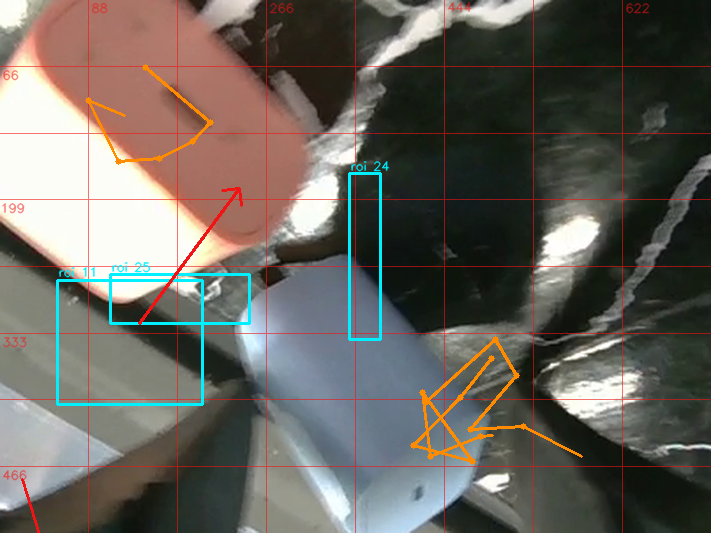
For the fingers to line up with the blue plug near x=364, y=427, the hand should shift 0.003 m left.
